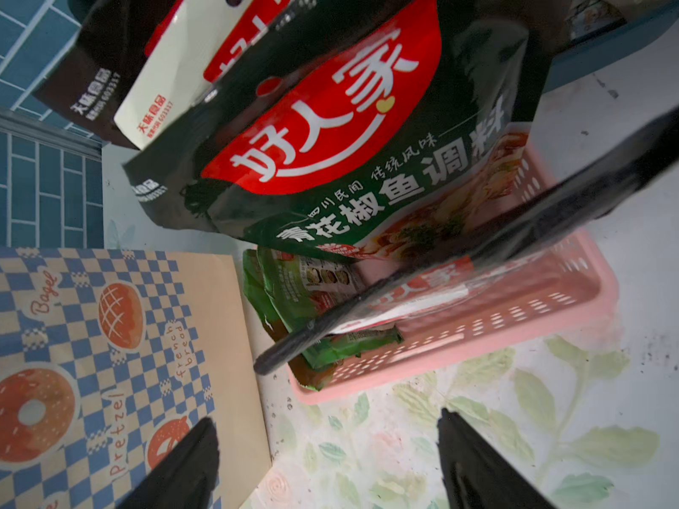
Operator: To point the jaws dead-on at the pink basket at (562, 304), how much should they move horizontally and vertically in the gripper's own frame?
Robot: 16.2 centimetres to the right and 2.2 centimetres down.
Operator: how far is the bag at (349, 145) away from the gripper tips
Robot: 11.1 centimetres.
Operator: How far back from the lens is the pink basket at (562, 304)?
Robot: 19.2 centimetres.
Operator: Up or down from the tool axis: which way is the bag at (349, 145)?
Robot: Up.
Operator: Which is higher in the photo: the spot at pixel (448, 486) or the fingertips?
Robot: The fingertips.
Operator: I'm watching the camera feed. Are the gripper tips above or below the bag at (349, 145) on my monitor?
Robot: Below.
